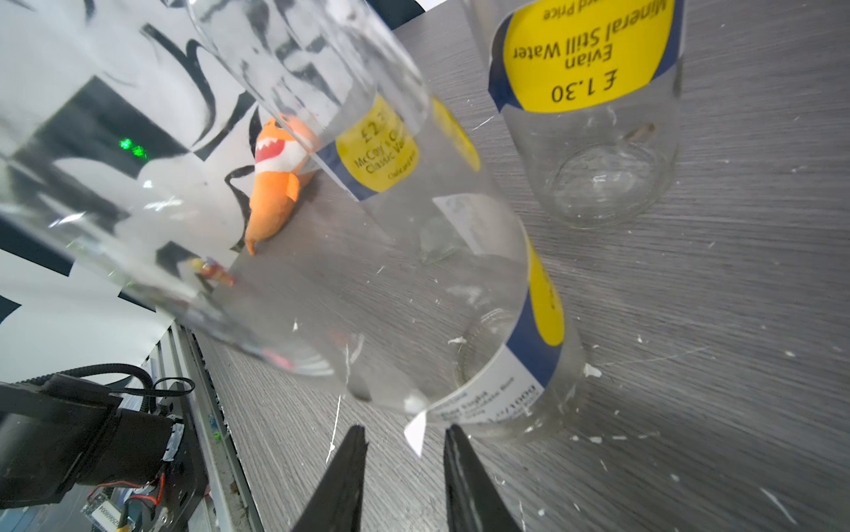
Question: How far forward must the end effector still travel before its fingertips come level with the tall corked bottle at <582, 60>?
Answer: Around 0.055 meters forward.

Question: how far is the tall corked bottle at <582, 60> off the gripper centerline, left or right?
Answer: Maybe 0.057 meters right.

Question: Up or down, in the image from the gripper's camera, to point the fingers at the tall corked bottle at <582, 60>?
Answer: Up, toward the tall corked bottle at <582, 60>.

